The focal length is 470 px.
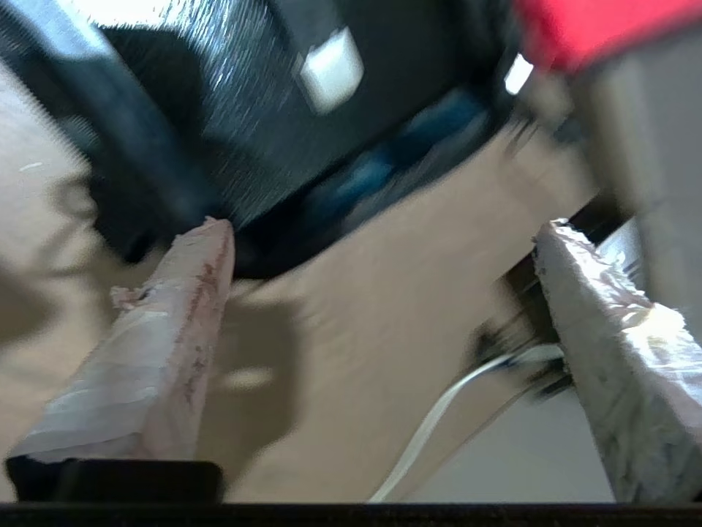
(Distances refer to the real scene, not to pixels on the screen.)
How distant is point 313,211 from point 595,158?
1.374ft

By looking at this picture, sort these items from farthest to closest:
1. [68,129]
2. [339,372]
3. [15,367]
[339,372] → [15,367] → [68,129]

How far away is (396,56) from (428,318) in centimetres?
35.8

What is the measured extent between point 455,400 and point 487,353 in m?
0.078

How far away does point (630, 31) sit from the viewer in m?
0.237

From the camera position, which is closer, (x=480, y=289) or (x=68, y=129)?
(x=68, y=129)

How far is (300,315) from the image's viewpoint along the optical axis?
48.0cm

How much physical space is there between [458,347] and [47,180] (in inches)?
18.51

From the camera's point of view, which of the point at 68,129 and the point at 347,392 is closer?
the point at 68,129

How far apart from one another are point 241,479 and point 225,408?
0.108m

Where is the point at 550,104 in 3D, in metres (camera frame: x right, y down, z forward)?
(0.213, -0.169, 0.504)

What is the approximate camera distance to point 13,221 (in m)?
0.344

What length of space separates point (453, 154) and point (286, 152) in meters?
0.093

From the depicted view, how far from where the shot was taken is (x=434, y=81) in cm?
27.0

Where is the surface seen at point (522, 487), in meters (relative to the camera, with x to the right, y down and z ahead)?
(0.226, 0.294, 0.620)

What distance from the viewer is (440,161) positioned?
0.869ft

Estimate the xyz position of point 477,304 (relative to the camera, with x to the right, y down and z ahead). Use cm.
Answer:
(15.7, 5.0, 58.5)

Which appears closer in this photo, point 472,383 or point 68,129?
point 68,129

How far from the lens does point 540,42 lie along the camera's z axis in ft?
0.822

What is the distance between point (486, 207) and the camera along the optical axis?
0.531m

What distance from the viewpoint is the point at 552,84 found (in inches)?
19.82

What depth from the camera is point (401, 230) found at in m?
0.495

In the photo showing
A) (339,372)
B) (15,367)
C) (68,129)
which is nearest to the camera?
(68,129)
